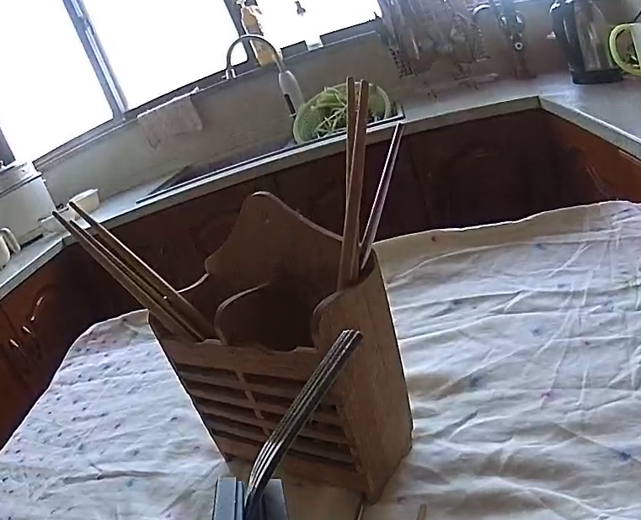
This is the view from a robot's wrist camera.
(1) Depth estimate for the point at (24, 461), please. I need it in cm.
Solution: 46 centimeters, roughly.
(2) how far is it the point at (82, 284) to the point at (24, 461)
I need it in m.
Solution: It's about 1.19 meters.
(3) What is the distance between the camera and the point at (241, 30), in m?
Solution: Its depth is about 1.86 meters.
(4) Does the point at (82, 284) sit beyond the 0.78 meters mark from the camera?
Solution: Yes
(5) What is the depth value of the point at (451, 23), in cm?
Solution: 146 centimeters or so.
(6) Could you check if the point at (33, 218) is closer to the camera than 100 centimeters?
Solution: No
